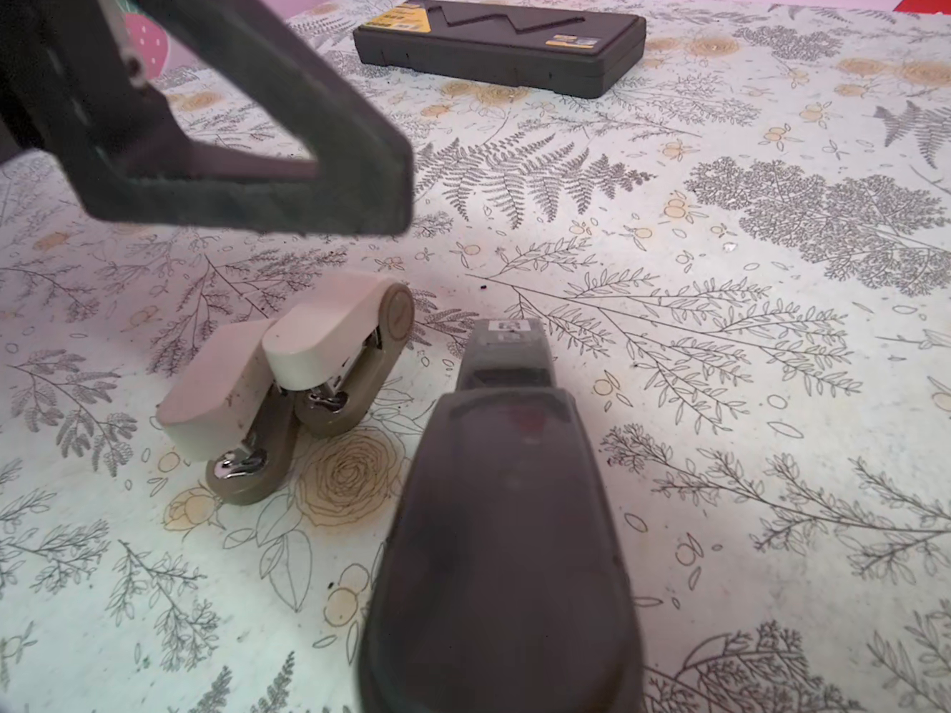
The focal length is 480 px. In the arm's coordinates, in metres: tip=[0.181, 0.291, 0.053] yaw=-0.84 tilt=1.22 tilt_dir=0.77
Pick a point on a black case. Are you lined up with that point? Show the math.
Black case: at (504, 44)
Where the gripper would land if it went straight down: (528, 698)
Error right in the picture ≈ 0.000 m
Error up in the picture ≈ 0.391 m
Picture right, in the arm's axes = (cos(yaw), sin(yaw)) = (cos(-0.84), sin(-0.84)) = (0.667, -0.745)
Picture up, in the arm's axes = (-sin(yaw), cos(yaw)) = (0.745, 0.667)
Move = error right × picture right + error up × picture up = 0.000 × (0.667, -0.745) + 0.391 × (0.745, 0.667) = (0.291, 0.261) m
Goal = tip + move = (0.181, 0.291) + (0.291, 0.261) = (0.472, 0.552) m
Distance to move = √(0.291² + 0.261²) = 0.391 m
Lined up (within 0.02 m)? 0.391 ≥ 0.02, so no
